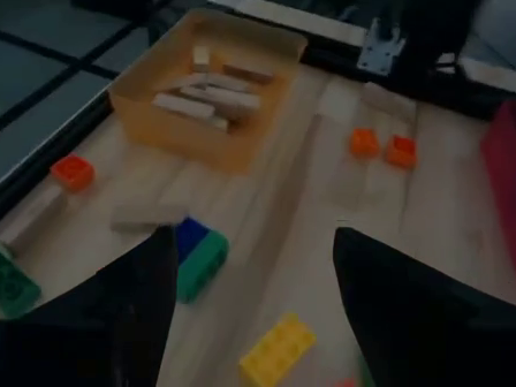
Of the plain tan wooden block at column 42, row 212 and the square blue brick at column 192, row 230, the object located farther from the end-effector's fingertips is the plain tan wooden block.
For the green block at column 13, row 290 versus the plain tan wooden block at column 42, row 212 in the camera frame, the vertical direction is down.
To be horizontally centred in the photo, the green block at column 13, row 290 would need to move right.
